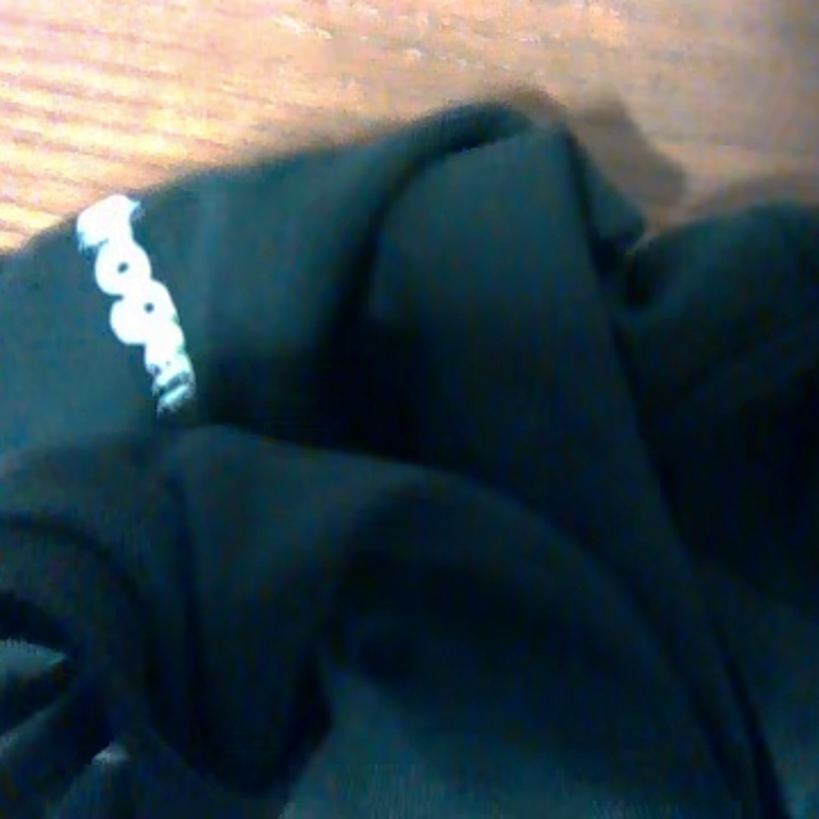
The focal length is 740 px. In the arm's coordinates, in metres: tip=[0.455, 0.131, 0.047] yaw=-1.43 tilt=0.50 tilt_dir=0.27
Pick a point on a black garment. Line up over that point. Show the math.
Black garment: at (720, 519)
Where the gripper would land: (524, 603)
Gap right in the picture ≈ 0.037 m
Gap up in the picture ≈ 0.017 m
Picture right, in the arm's axes = (cos(yaw), sin(yaw)) = (cos(-1.43), sin(-1.43)) = (0.140, -0.990)
Picture up, in the arm's axes = (-sin(yaw), cos(yaw)) = (0.990, 0.140)
Move = gap right × picture right + gap up × picture up = 0.037 × (0.140, -0.990) + 0.017 × (0.990, 0.140) = (0.022, -0.034) m
Goal = tip + move = (0.455, 0.131) + (0.022, -0.034) = (0.477, 0.097) m
Length of the move = √(0.022² + (-0.034)²) = 0.040 m
Lined up before the move (within 0.02 m)? 0.040 ≥ 0.02, so no
